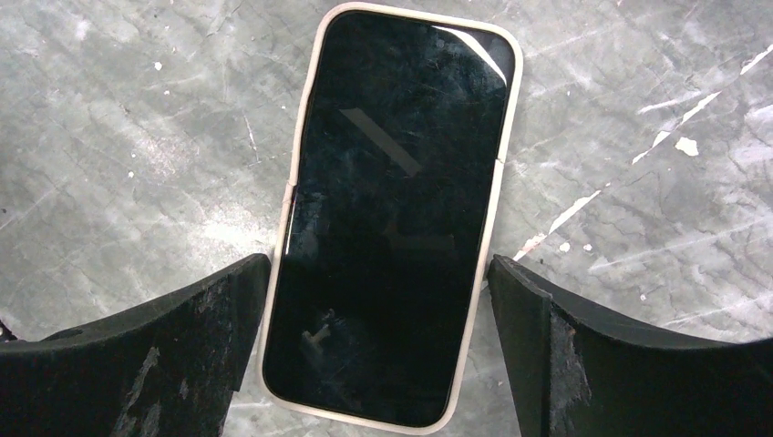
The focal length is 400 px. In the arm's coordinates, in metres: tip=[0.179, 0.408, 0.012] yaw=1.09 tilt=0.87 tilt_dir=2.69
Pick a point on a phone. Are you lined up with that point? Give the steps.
Phone: pixel (393, 219)
Where the gripper would land if it went straight down: (378, 266)
Error right in the picture ≈ 0.006 m
Error up in the picture ≈ 0.018 m
Picture right, in the arm's axes = (cos(yaw), sin(yaw)) = (cos(1.09), sin(1.09)) = (0.462, 0.887)
Picture up, in the arm's axes = (-sin(yaw), cos(yaw)) = (-0.887, 0.462)
Move = error right * picture right + error up * picture up = 0.006 * (0.462, 0.887) + 0.018 * (-0.887, 0.462) = (-0.013, 0.014) m
Goal = tip + move = (0.179, 0.408) + (-0.013, 0.014) = (0.166, 0.422) m
Distance to move = sqrt((-0.013)^2 + 0.014^2) = 0.019 m
Lined up (within 0.02 m)? 0.019 < 0.02, so yes
